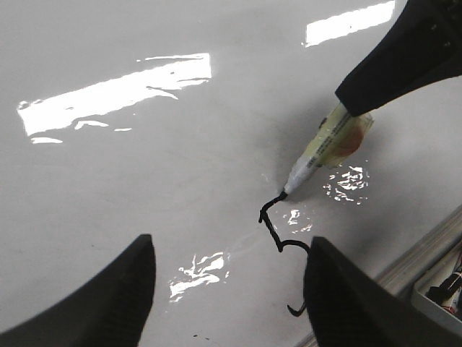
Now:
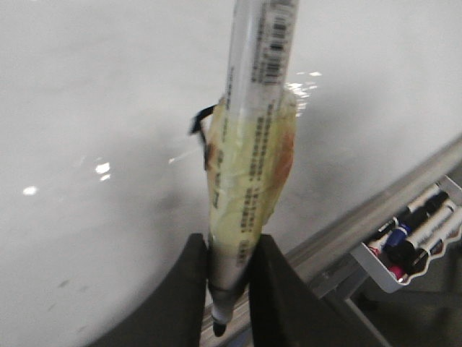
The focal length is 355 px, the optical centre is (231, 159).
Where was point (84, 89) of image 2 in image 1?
[190, 207]
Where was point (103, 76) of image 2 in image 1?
[199, 198]
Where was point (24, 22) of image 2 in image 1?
[156, 177]
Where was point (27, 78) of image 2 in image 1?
[161, 207]
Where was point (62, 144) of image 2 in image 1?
[183, 243]
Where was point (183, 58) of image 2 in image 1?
[243, 176]
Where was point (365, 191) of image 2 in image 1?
[403, 246]
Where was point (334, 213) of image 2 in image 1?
[380, 268]
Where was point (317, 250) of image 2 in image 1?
hidden
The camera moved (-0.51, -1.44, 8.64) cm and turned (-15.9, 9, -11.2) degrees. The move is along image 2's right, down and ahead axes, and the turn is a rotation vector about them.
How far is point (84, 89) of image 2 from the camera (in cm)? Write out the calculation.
In image 1: (190, 207)
Lens distortion: small
With the camera's turn undone = (190, 207) rotated by (15.9, -9, 11.2) degrees = (133, 93)
Parallax in x = 133 - 84 = 49 px
Pixels from centre = 133 - 231 = -98 px
Depth = (focal length * move right - pixels from centre * move ahead) / parallax = (355 * (-0.51) - (-98) * 8.64) / 49 = (-181.05 - (-846.72)) / 49 = 665.67 / 49 = 13.6 cm
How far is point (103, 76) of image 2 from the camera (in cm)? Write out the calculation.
In image 1: (199, 198)
Lens distortion: small
With the camera's turn undone = (199, 198) rotated by (15.9, -9, 11.2) degrees = (143, 86)
Parallax in x = 143 - 103 = 40 px
Pixels from centre = 143 - 231 = -88 px
Depth = (focal length * move right - pixels from centre * move ahead) / parallax = (355 * (-0.51) - (-88) * 8.64) / 40 = (-181.05 - (-760.32)) / 40 = 579.27 / 40 = 14.5 cm
